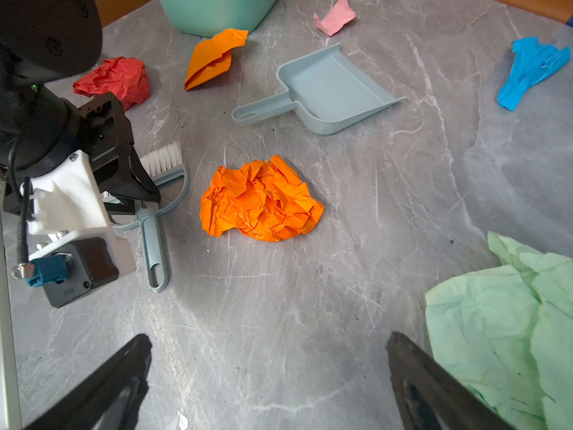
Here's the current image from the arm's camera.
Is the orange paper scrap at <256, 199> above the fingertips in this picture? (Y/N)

Y

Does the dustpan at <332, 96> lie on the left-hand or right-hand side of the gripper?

Right

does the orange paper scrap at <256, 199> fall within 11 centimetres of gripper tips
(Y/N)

N

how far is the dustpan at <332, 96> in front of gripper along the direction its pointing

0.270 metres

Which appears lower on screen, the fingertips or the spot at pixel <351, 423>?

The spot at pixel <351, 423>

